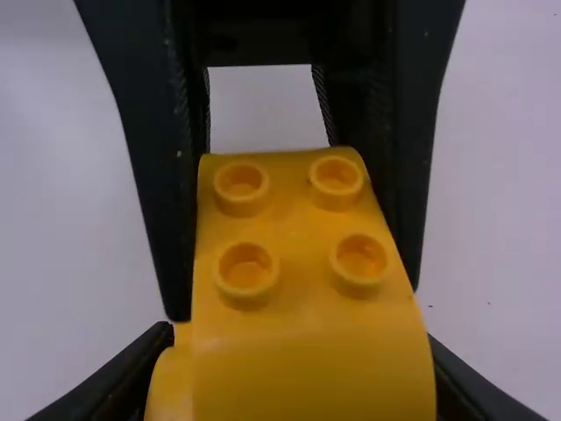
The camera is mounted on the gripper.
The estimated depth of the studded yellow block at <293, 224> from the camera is 0.060 m.
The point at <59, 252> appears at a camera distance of 0.125 m.
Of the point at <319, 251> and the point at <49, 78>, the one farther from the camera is the point at <49, 78>.
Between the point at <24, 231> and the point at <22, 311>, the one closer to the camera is the point at <22, 311>.
